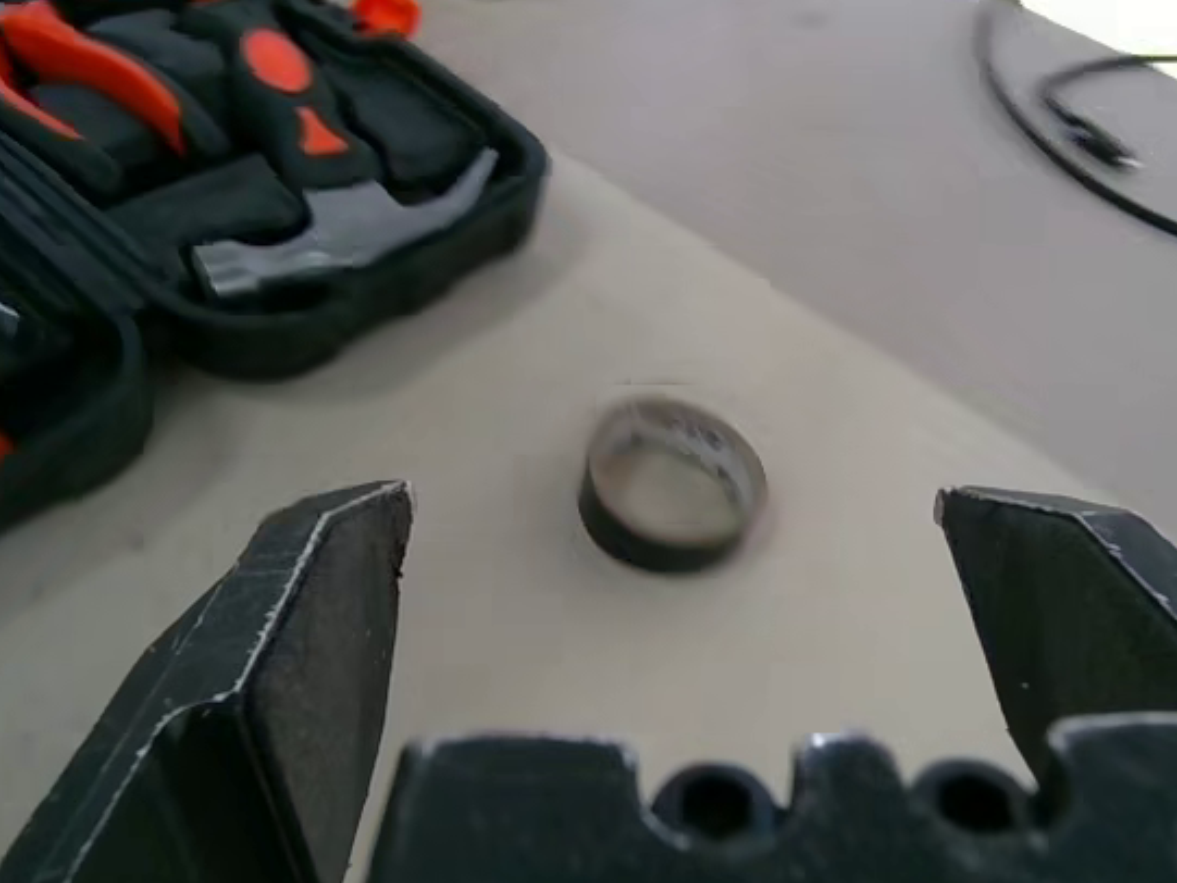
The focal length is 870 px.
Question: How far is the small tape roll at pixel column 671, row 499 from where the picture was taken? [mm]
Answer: The depth is 237 millimeters.

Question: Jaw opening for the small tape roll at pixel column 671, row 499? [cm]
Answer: roughly 4.8 centimeters

